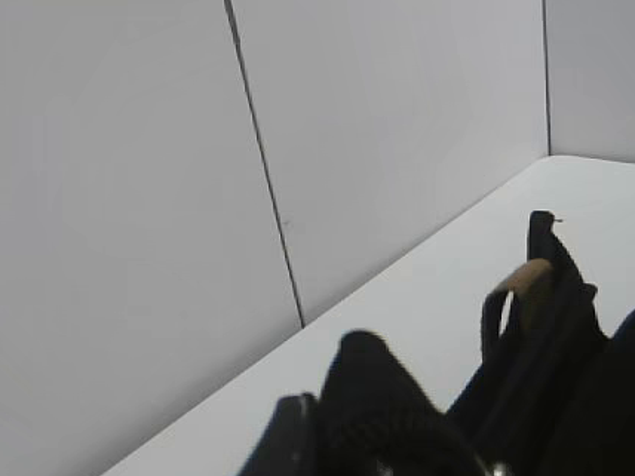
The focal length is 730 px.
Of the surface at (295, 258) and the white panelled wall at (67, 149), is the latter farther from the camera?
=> No.
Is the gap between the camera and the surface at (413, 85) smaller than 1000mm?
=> Yes.
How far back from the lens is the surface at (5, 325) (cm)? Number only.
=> 41.7
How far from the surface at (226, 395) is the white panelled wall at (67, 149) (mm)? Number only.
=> 215
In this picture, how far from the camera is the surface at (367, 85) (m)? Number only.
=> 0.585
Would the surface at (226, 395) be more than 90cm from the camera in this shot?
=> No.
